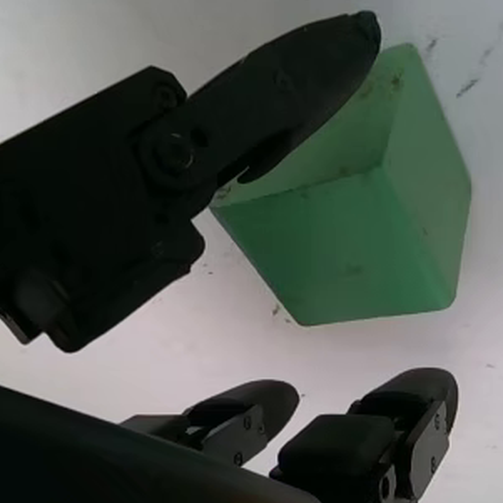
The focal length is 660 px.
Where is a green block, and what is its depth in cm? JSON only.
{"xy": [351, 229], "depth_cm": 15.4}
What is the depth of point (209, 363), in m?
0.330
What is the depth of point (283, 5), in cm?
16.8
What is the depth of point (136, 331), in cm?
32.6
